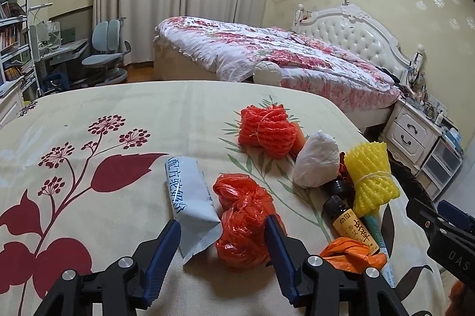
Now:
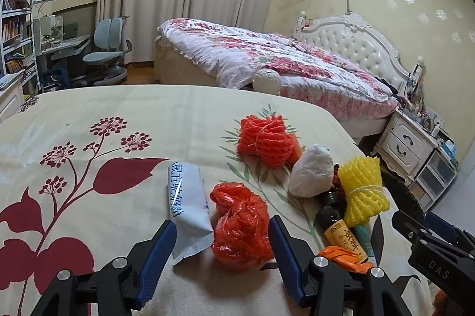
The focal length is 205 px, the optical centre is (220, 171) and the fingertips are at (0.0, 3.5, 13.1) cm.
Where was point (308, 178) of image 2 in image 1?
[313, 166]
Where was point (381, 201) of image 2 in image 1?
[390, 187]
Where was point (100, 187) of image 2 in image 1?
[98, 185]
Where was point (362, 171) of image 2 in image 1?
[370, 157]
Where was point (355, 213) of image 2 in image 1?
[364, 201]
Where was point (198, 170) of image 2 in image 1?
[196, 163]
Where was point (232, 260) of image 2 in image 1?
[237, 259]
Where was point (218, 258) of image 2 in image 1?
[222, 257]
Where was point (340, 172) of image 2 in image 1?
[347, 160]
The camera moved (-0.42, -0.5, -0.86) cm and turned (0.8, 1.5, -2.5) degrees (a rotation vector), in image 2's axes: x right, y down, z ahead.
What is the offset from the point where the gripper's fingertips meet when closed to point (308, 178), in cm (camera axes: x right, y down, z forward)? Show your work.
Match in image 1: (313, 166)
Lens distortion: small
Corrected for the turn = (313, 166) rotated by (-0.8, -1.5, 2.5) degrees = (307, 173)
Parallax in y = 173 - 178 = -5 px, too small to triangulate
Estimated depth ≈ 18.4 cm
Right of the camera ≈ 8.5 cm
Down from the camera ≈ 0.6 cm
Offset = (right, down, depth) - fingertips = (8.5, 0.6, 18.4) - (0.0, 3.5, 13.1) = (8.5, -2.9, 5.3) cm
Would closing now pinch that exact spot? no
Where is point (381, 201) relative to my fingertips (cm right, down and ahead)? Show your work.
Match in image 1: (390, 187)
Lens distortion: too large to triangulate
Estimated depth ≈ 14.5 cm
Right of the camera ≈ 14.9 cm
Down from the camera ≈ 2.7 cm
Offset = (right, down, depth) - fingertips = (14.9, 2.7, 14.5) - (0.0, 3.5, 13.1) = (14.9, -0.8, 1.4) cm
Would closing now pinch that exact spot? no
